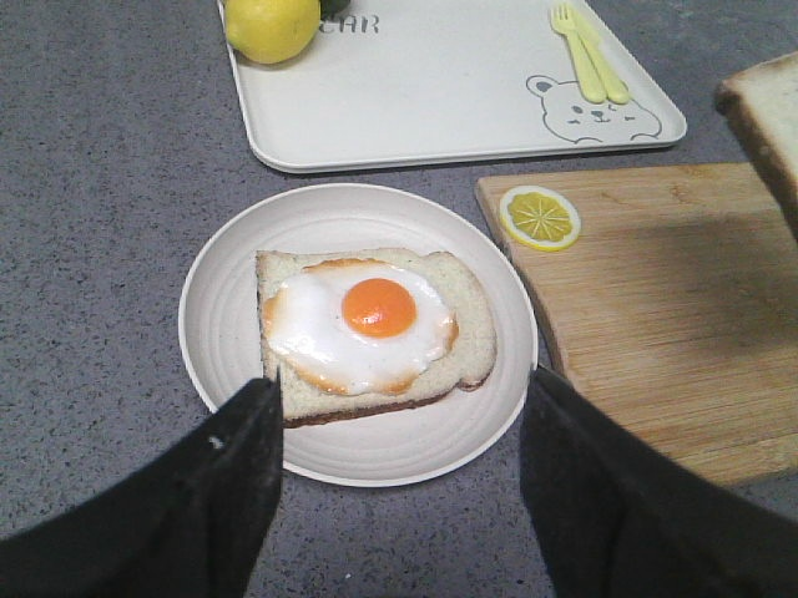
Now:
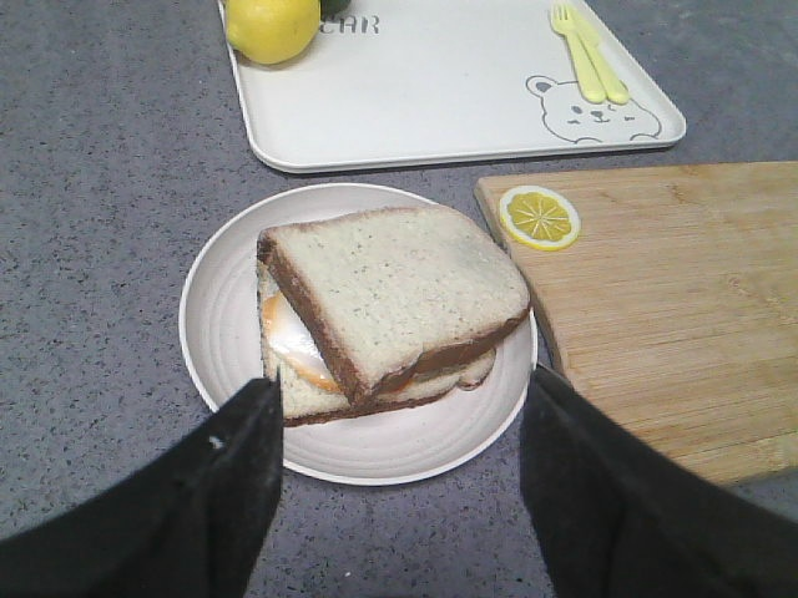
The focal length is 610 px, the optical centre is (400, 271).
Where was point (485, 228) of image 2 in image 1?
[485, 229]
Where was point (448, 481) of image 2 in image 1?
[448, 482]
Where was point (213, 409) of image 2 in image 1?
[213, 410]
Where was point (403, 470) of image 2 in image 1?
[403, 471]
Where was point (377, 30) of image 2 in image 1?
[376, 30]
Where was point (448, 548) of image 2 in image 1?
[448, 550]
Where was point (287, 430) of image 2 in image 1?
[287, 431]
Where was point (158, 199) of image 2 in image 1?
[158, 200]
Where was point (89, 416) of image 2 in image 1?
[88, 418]
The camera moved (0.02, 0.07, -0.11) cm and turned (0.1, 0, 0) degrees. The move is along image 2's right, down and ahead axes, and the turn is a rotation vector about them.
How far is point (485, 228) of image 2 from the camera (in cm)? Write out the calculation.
Match in image 1: (485, 229)
Lens distortion: small
Corrected for the turn = (485, 229) rotated by (-0.1, 0, 0) degrees = (485, 230)
Disparity in y = 230 − 228 = 2 px, too small to triangulate
Depth by eye ≈ 43.4 cm
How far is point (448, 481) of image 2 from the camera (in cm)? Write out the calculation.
Match in image 1: (448, 482)
Lens distortion: small
Corrected for the turn = (448, 482) rotated by (-0.1, 0, 0) degrees = (448, 483)
Disparity in y = 483 − 481 = 2 px, too small to triangulate
Depth by eye ≈ 31.7 cm
